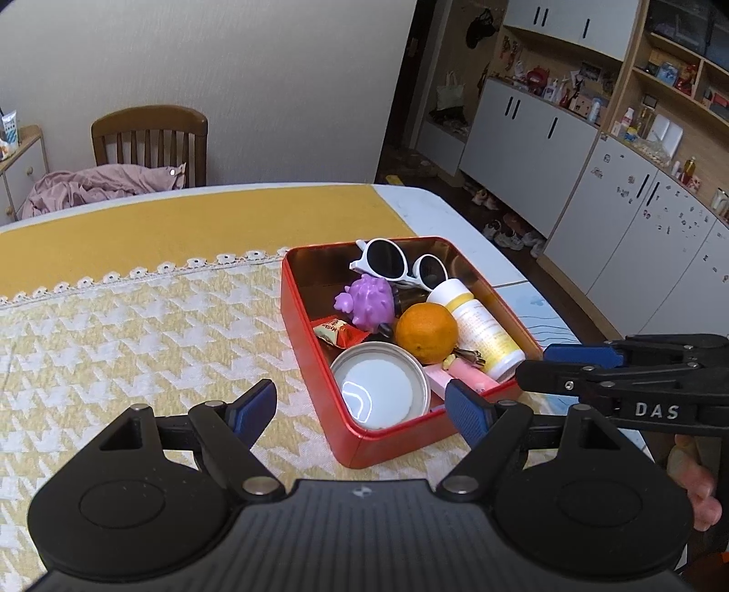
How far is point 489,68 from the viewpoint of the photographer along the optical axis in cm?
194.3

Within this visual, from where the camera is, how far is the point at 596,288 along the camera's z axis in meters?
1.643

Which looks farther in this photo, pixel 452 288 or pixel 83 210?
pixel 83 210

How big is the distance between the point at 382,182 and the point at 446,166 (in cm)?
124.4

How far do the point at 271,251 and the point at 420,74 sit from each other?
9.823 feet

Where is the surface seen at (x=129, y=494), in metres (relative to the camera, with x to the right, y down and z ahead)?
(-0.046, 0.038, 0.048)

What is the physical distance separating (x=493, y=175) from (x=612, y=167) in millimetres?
954

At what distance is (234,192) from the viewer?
471 mm

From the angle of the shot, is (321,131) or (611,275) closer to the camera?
(321,131)

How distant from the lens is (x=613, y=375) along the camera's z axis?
0.126 meters

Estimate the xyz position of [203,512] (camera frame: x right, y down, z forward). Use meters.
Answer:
(-0.028, 0.038, 0.048)

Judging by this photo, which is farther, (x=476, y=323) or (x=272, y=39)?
(x=272, y=39)

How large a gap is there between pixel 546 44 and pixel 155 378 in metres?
2.751

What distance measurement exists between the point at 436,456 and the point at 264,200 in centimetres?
40.7

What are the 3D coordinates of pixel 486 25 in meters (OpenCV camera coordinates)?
(1.071, -2.383, 2.038)

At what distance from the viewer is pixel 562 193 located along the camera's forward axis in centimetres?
173.2

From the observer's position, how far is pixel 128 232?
36.7cm

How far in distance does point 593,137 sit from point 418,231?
1757mm

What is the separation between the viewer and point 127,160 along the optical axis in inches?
33.92

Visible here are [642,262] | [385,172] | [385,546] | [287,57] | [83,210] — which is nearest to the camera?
[385,546]

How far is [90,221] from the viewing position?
0.370m

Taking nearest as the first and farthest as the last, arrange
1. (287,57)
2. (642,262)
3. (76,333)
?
(76,333) → (287,57) → (642,262)

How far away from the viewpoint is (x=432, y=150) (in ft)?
9.048
